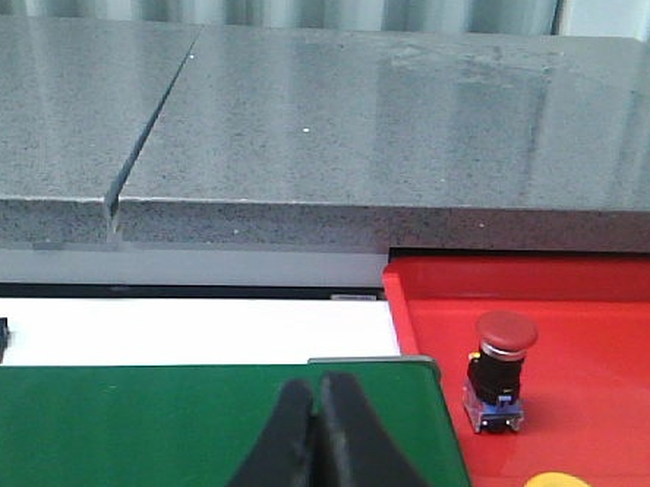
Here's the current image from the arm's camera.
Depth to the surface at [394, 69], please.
926 mm

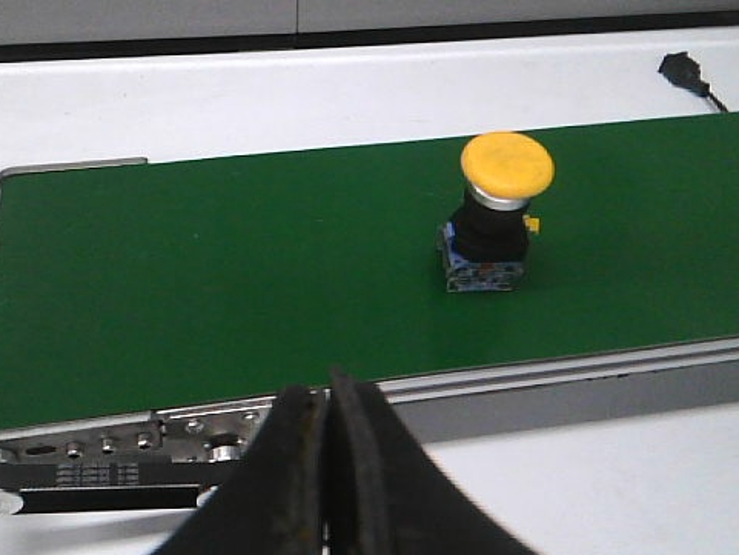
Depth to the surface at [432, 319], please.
357 mm

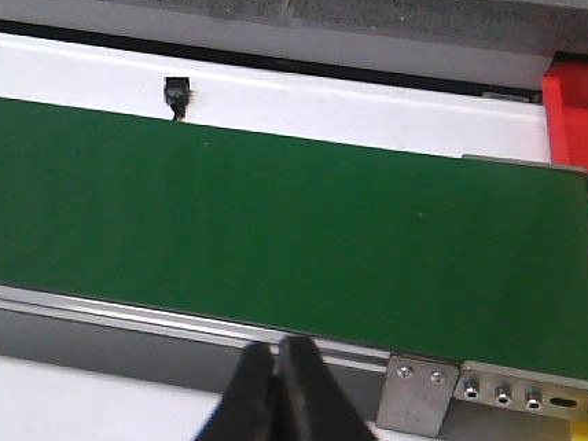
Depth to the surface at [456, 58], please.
575 mm

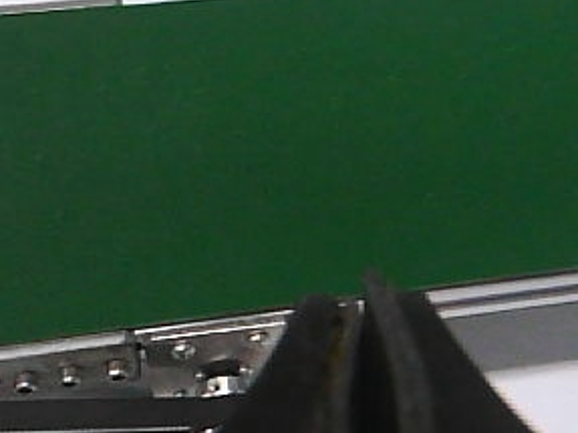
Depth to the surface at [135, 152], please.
368 mm

